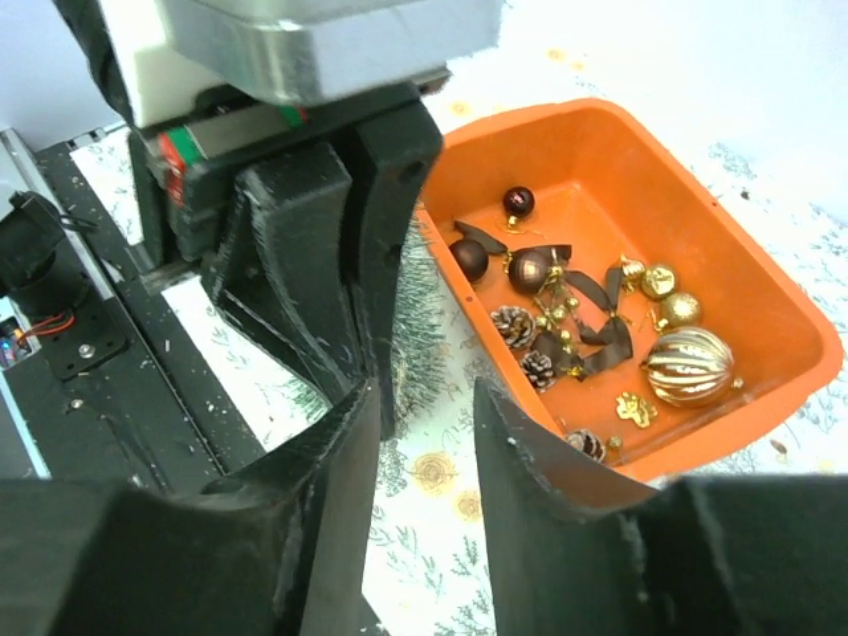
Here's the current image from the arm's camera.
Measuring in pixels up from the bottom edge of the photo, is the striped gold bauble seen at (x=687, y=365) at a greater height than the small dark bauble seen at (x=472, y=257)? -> No
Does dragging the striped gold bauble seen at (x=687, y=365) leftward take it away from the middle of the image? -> No
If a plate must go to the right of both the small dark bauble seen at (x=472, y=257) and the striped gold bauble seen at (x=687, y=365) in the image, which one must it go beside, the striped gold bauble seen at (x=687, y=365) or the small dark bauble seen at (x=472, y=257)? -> The striped gold bauble
